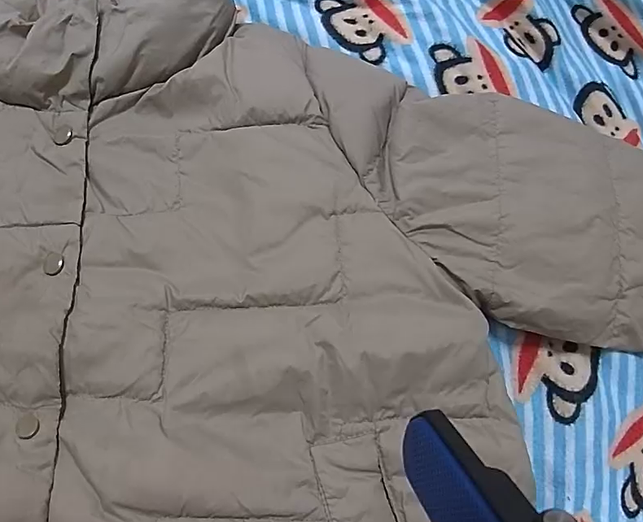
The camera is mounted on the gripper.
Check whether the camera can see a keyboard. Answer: Nope
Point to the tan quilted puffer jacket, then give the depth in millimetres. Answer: (172, 289), 279 millimetres
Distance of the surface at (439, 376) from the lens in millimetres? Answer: 271 millimetres
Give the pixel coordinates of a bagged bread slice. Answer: No bagged bread slice visible
